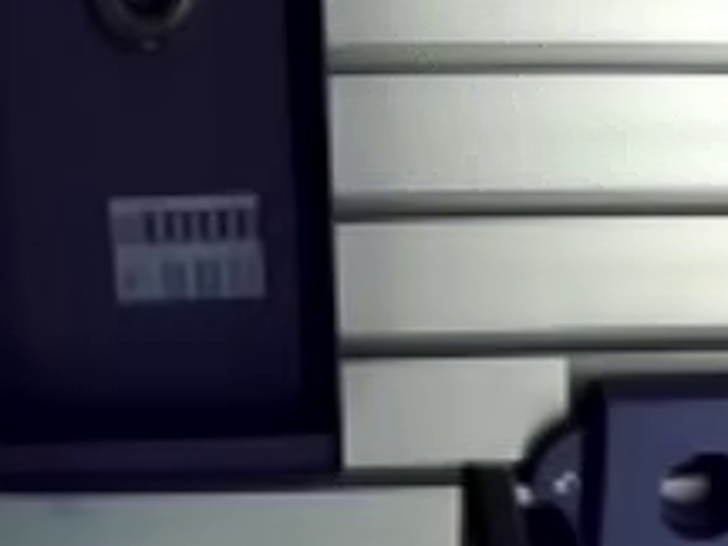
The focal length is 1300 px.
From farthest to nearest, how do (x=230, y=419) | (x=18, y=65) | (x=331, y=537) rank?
(x=331, y=537) > (x=230, y=419) > (x=18, y=65)

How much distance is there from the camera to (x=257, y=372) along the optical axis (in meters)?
0.444

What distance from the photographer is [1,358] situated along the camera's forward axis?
17.25 inches

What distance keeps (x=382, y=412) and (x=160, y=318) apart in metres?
0.085

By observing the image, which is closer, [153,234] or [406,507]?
[153,234]

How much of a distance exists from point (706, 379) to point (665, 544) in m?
0.061

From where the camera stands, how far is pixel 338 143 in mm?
429

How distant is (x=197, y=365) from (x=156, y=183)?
0.065 m

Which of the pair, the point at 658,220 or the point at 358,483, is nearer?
the point at 658,220

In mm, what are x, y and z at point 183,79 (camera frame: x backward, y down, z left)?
(-416, -63, 58)

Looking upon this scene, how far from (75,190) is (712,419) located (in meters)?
0.230

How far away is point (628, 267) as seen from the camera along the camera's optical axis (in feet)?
1.452

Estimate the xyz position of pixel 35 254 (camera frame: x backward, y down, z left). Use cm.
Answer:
(-43.2, -0.7, 11.2)

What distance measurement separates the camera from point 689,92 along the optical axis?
0.424 metres

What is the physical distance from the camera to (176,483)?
0.464 metres

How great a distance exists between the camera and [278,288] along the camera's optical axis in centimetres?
43.6

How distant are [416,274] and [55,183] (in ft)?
0.413

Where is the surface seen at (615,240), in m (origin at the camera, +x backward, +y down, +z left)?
(-0.440, -0.011, -0.086)

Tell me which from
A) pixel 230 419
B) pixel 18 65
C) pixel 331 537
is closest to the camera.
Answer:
pixel 18 65

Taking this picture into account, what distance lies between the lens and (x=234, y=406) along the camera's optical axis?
1.466ft

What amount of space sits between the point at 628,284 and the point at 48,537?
0.233 m

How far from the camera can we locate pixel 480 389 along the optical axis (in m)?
0.455

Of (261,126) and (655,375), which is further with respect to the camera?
(655,375)
